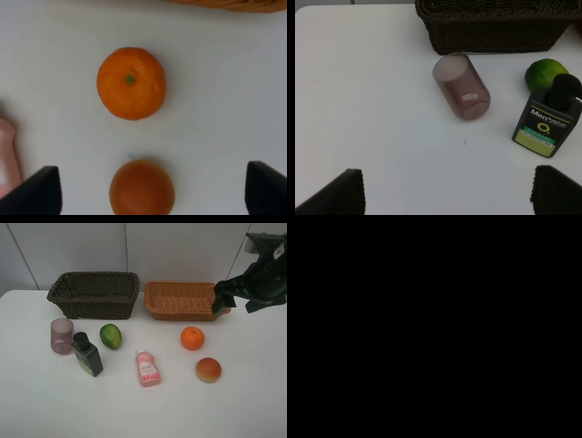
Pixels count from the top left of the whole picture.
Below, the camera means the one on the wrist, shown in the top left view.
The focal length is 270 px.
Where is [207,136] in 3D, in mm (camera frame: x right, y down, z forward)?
(74, 31, 309)

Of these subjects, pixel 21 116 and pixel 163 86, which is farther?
pixel 21 116

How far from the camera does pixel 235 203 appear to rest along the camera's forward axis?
303 millimetres

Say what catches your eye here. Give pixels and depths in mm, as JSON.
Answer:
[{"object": "red-yellow fruit", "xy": [141, 188], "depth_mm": 258}]

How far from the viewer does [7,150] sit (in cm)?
30.6

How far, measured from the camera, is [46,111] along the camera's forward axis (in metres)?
0.324

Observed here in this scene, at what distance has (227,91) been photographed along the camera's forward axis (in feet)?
1.020

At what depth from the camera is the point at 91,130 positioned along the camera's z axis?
319 millimetres

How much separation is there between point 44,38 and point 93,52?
0.205 ft

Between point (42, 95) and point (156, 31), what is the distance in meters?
0.156

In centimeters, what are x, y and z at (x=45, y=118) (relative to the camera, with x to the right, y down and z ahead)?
(-11.6, 1.1, 32.3)

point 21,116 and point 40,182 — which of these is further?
point 21,116

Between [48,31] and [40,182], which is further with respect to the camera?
[48,31]

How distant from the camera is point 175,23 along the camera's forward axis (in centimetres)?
32.0

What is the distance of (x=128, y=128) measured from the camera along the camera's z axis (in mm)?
316

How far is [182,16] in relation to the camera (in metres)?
0.320

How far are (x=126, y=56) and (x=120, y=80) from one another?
0.026 m

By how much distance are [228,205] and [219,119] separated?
96mm
